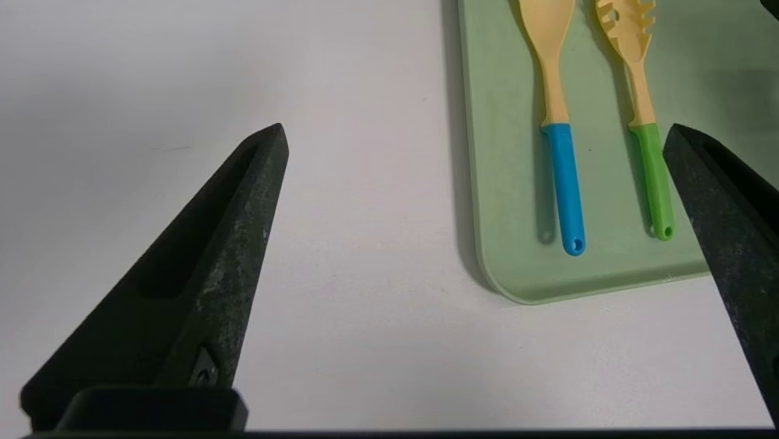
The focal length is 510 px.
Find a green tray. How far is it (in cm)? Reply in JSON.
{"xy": [741, 86], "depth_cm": 37.3}
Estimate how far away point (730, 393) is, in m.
0.344
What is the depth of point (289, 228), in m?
0.254
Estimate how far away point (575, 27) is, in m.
0.326
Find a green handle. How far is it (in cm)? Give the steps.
Position in the image: (647, 132)
Edge pixels: (643, 125), (670, 238)
Size in the image = sqrt((670 - 643)^2 + (238 - 125)^2) = 116 px
Actual size ≈ 7.7 cm
Distance = focal length * actual size / size in the image = 510 * 7.7 / 116 = 33.9 cm
